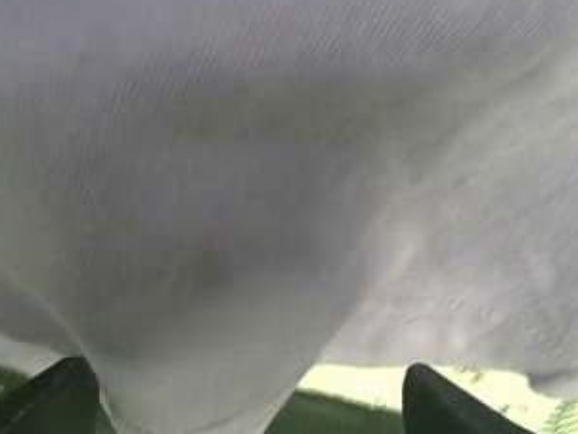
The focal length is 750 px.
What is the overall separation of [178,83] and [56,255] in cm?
3.7

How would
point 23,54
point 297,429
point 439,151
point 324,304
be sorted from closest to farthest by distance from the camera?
point 23,54
point 439,151
point 324,304
point 297,429

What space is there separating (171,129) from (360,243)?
0.043 m

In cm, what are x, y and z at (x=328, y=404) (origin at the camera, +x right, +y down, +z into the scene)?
(1.0, 5.1, 19.9)

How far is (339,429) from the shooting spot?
212 mm

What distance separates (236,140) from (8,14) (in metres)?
0.034

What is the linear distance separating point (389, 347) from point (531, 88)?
81 millimetres

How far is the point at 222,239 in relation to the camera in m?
0.121

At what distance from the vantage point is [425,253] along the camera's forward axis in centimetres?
14.4

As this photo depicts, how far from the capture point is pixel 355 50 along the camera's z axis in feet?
0.335

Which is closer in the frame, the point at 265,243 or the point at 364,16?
the point at 364,16

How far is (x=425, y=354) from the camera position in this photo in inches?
7.04

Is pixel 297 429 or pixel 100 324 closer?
pixel 100 324

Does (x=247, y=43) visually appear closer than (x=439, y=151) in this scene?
Yes

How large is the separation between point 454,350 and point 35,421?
0.104 meters

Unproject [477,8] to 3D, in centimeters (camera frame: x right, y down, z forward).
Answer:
(2.5, -2.7, 10.3)

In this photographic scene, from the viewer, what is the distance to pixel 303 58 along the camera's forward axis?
0.101 meters

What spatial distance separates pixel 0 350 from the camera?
5.84 inches

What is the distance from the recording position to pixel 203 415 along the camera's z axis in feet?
0.498

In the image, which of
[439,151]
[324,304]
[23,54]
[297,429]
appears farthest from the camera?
[297,429]

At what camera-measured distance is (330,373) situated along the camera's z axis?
0.186 meters

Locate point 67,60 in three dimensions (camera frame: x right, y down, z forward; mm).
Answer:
(-29, -20, 98)

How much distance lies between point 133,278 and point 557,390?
0.112 metres
